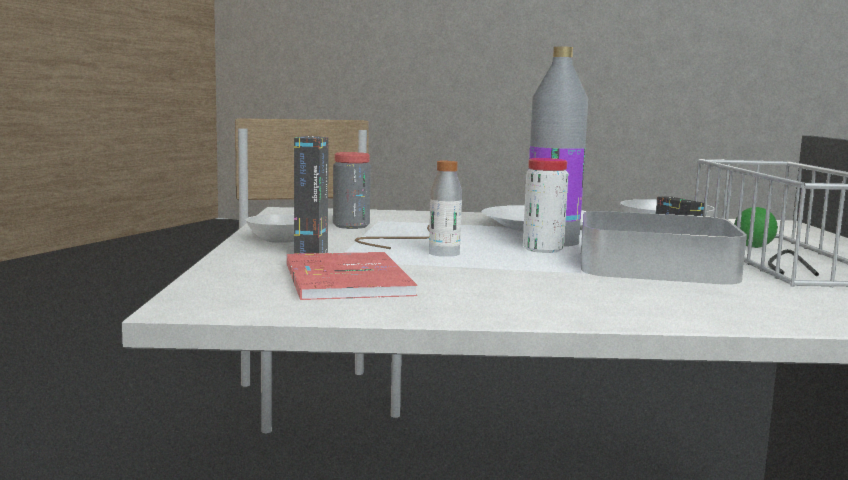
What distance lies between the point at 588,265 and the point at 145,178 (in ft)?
15.11

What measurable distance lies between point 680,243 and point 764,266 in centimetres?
16.7

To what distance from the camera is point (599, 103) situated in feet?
15.37

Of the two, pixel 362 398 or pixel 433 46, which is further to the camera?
pixel 433 46

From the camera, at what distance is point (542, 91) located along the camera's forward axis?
126.9cm

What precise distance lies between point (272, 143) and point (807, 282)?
178.5cm

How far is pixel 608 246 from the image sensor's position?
1.08 metres

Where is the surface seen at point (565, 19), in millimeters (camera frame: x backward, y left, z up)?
(-4690, -816, 1272)

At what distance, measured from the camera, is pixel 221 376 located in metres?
2.69

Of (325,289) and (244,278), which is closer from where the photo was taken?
(325,289)

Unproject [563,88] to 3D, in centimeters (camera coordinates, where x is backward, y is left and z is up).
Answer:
(-125.5, -21.5, 23.4)

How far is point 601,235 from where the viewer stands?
1078mm

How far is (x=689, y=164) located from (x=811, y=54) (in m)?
0.82

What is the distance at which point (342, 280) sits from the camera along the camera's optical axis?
3.160 ft

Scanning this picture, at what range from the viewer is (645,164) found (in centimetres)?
463.1

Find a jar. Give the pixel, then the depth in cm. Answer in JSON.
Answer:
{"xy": [351, 190], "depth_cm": 138.5}

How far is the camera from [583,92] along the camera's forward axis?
1270 mm

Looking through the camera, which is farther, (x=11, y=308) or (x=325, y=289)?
(x=11, y=308)
